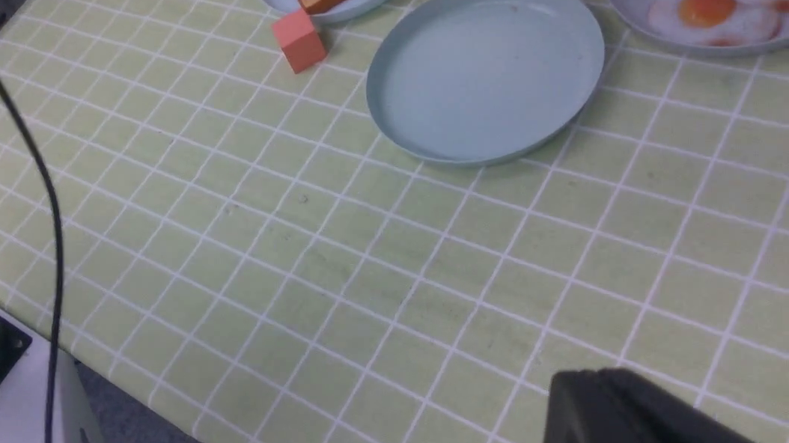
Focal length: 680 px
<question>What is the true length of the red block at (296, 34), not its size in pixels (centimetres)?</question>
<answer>~4.9 centimetres</answer>
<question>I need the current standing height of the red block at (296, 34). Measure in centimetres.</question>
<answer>~3.5 centimetres</answer>
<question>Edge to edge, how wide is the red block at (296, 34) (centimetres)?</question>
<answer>~3.5 centimetres</answer>
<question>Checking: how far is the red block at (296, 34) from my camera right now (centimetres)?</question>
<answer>~61.0 centimetres</answer>
